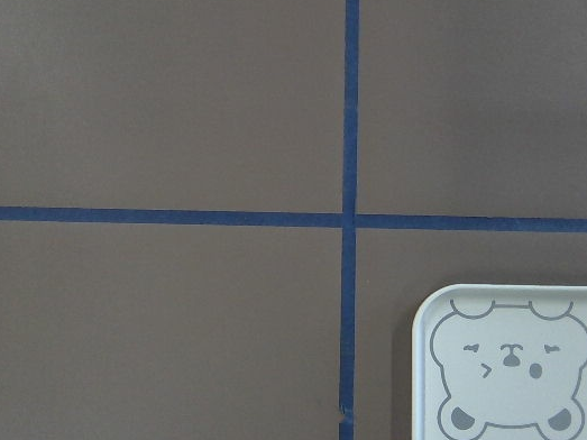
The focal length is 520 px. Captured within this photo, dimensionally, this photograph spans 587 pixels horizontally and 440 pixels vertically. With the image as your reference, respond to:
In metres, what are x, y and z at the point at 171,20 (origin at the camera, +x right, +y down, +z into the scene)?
(-0.088, -0.144, 0.380)

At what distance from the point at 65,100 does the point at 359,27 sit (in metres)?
0.218

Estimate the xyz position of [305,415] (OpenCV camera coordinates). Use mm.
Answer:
(9, 136, 359)

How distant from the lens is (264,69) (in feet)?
1.243

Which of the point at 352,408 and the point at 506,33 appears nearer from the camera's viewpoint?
the point at 352,408

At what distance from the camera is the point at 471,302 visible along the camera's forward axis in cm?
36.6

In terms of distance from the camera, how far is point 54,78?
375 mm

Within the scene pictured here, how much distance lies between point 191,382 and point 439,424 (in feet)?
0.571

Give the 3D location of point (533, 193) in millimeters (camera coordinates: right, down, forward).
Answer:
(171, -19, 376)

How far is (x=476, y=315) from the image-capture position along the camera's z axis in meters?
0.365

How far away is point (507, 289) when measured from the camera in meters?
0.366

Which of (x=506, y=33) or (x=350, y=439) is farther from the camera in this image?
(x=506, y=33)

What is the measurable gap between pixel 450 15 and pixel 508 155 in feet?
0.361

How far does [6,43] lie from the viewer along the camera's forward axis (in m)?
0.376

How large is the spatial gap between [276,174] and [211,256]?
74mm

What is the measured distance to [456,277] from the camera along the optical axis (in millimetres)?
370

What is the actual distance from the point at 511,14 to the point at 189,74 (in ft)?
0.778

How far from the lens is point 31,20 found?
0.378 meters

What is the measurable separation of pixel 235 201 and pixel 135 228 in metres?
0.073

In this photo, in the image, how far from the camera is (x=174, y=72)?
377mm
